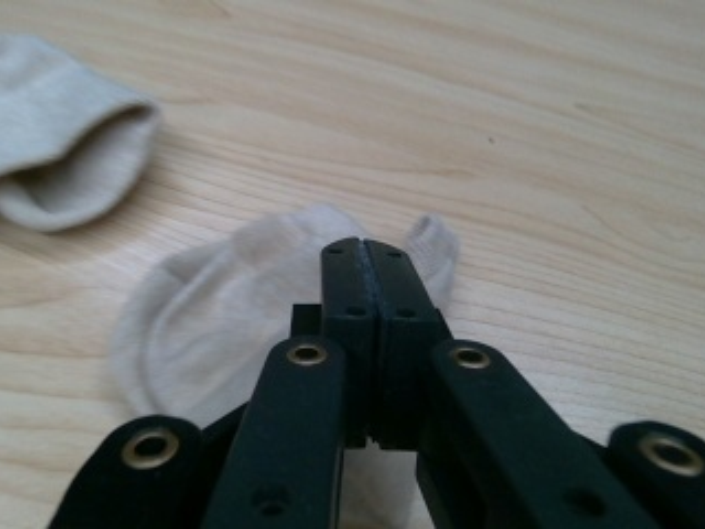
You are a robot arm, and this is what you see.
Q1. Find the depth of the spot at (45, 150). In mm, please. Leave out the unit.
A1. 149

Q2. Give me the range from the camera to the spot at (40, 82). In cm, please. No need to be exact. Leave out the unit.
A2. 17

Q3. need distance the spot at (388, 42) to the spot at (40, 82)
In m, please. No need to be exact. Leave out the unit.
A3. 0.15

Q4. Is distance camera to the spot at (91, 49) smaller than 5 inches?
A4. No

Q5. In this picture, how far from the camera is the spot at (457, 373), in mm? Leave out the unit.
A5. 67

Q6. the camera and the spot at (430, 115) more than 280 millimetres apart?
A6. No

